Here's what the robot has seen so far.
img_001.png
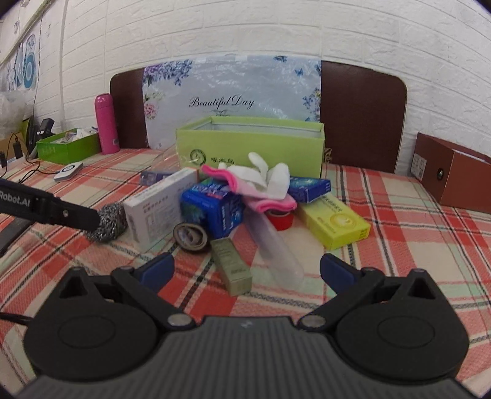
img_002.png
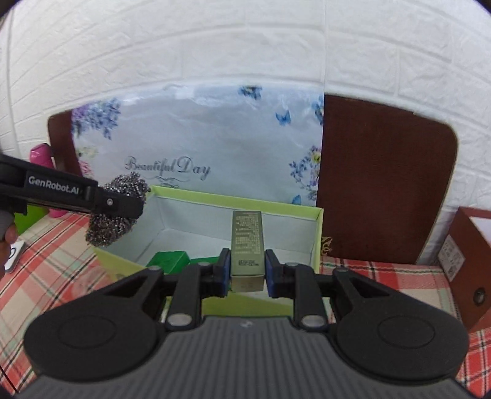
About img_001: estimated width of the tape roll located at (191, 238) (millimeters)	31
